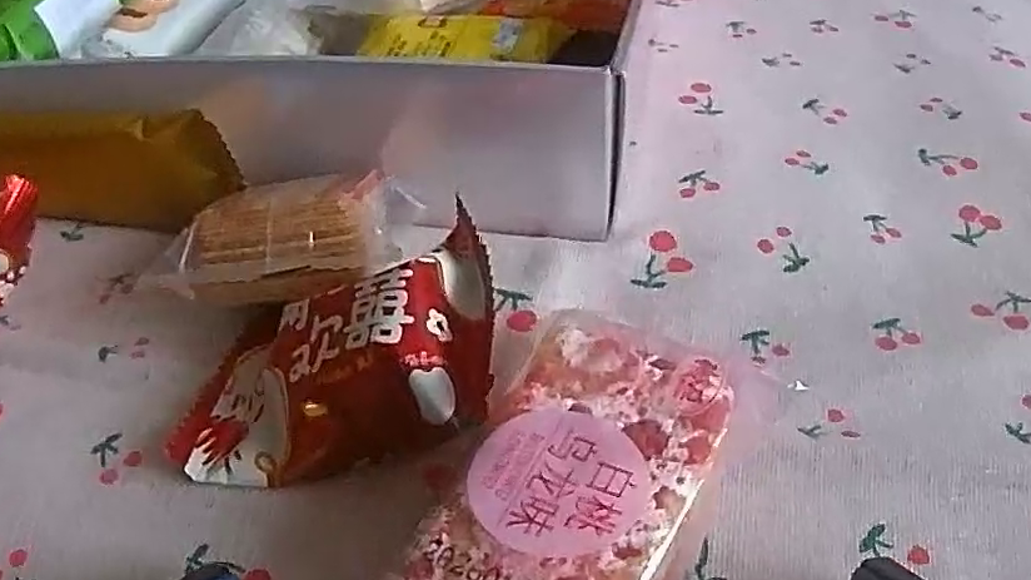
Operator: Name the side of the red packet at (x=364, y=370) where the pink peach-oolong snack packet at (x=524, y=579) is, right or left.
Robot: right
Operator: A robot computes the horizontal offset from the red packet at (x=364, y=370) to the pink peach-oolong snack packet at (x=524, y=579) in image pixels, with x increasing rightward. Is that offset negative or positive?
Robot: positive
